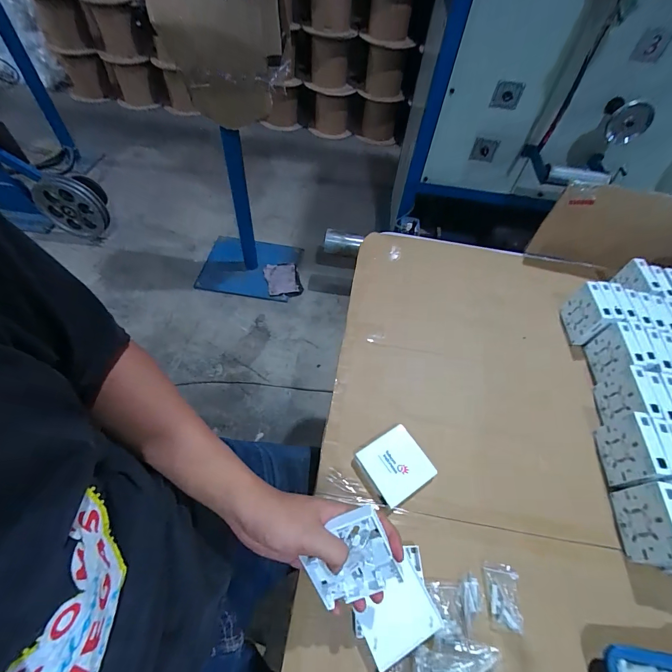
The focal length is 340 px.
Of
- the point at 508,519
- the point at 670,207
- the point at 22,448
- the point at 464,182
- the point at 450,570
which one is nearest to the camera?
the point at 22,448

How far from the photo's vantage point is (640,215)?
0.688m

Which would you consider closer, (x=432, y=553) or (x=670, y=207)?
(x=432, y=553)

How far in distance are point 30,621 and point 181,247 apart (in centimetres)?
184.9

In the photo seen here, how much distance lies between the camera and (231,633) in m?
0.361

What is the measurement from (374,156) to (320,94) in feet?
1.866

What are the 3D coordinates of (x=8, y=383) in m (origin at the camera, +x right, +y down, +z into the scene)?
(-0.208, 0.030, 0.218)

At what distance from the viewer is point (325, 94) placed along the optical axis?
90.84 inches

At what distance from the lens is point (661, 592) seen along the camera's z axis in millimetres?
433

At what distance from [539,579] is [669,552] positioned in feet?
0.489

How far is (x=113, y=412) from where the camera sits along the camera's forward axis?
0.355 m

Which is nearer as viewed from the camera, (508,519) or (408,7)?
(508,519)

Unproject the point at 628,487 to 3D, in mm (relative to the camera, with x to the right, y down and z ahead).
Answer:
(403, 209, 472)

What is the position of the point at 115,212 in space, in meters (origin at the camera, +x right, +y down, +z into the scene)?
(-1.198, -0.669, 1.871)

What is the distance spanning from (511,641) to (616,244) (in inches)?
30.58

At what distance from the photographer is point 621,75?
3.455 feet

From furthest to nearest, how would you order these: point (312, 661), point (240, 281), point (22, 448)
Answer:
1. point (240, 281)
2. point (312, 661)
3. point (22, 448)

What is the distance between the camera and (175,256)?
1.744 metres

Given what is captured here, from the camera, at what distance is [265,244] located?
6.030 ft

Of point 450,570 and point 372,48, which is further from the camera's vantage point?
point 372,48

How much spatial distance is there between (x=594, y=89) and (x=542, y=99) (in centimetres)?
19.6

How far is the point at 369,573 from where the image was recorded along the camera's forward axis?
35.7cm

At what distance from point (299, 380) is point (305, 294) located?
48.1 centimetres
